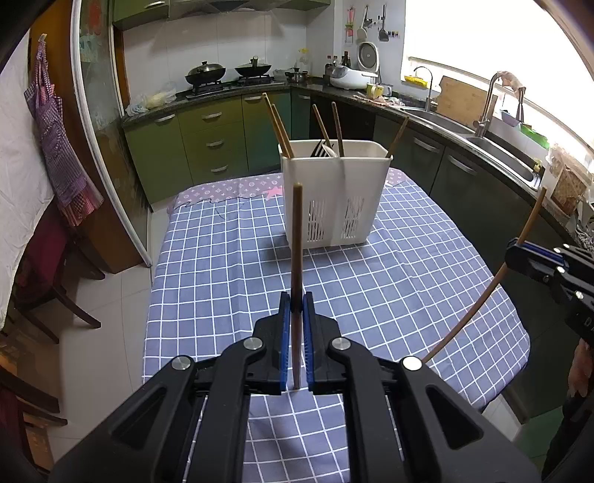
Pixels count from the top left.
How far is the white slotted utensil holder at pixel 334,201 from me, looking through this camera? 30.2 centimeters.
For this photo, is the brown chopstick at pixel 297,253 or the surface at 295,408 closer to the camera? The brown chopstick at pixel 297,253.
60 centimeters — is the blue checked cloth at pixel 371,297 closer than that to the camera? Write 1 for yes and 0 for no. 1
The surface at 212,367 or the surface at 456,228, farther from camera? The surface at 456,228.
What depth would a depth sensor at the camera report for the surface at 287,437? 17.6 centimeters.
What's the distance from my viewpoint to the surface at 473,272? 32.7 centimeters.
